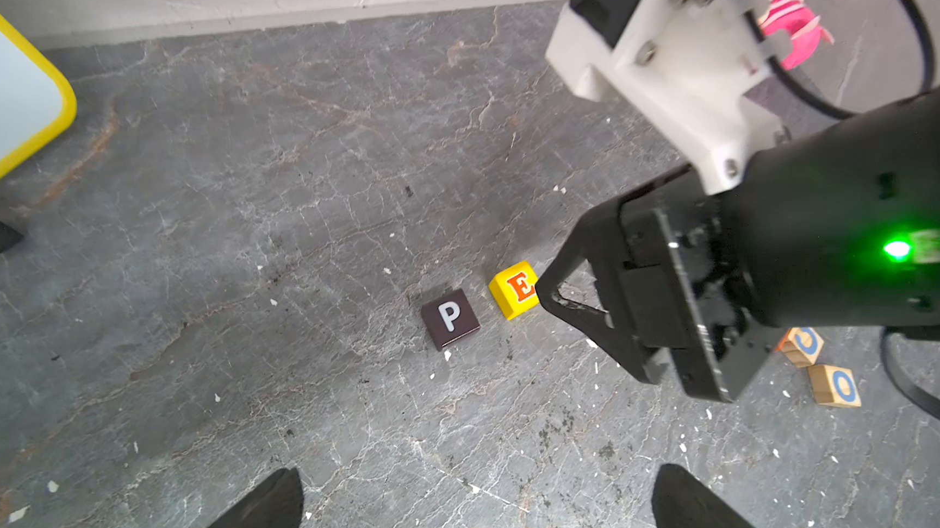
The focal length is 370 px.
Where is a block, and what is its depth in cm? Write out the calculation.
Pixel: (513, 290)
Opposite edges: (505, 269), (528, 309)
Size in pixels = √((528 - 505)² + (309 - 269)²) = 46 px
Physical size ≈ 3.1 cm
Depth = focal length · physical size / size in pixels = 370 · 3.1 / 46 = 24.9 cm
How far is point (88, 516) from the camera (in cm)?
17.5
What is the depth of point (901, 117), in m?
0.086
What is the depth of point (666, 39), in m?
0.130
